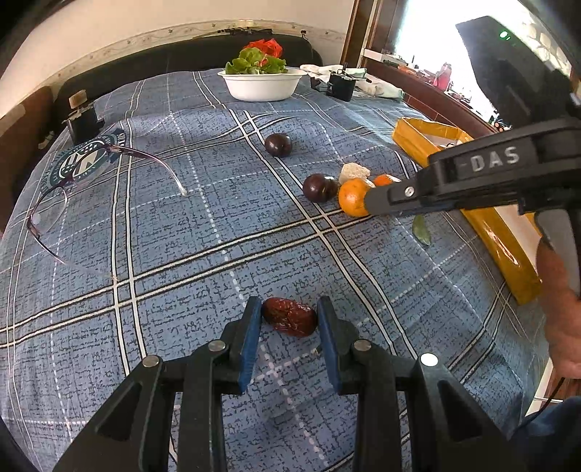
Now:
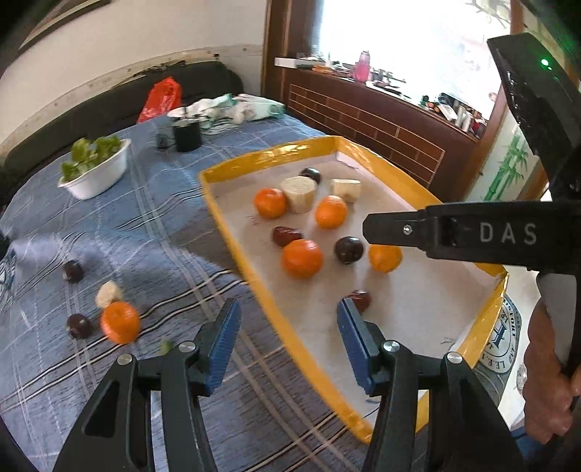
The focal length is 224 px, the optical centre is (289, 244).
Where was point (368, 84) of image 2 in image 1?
[445, 93]
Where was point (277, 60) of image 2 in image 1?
[364, 51]
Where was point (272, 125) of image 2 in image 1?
[399, 105]
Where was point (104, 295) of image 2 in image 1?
[353, 171]
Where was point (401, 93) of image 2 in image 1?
[473, 108]
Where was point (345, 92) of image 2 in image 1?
[426, 95]
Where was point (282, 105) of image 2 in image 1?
[403, 93]
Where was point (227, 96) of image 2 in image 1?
[363, 70]
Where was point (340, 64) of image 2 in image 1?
[421, 69]
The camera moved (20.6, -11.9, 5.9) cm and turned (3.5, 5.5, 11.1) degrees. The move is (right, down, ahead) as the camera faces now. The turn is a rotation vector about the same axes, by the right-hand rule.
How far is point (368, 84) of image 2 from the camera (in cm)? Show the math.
In image 1: (445, 93)
Lens distortion: too large to triangulate
Estimated depth ≈ 78.3 cm
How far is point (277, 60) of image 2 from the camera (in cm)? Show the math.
In image 1: (364, 51)
Lens distortion: too large to triangulate
Estimated depth ≈ 101.5 cm
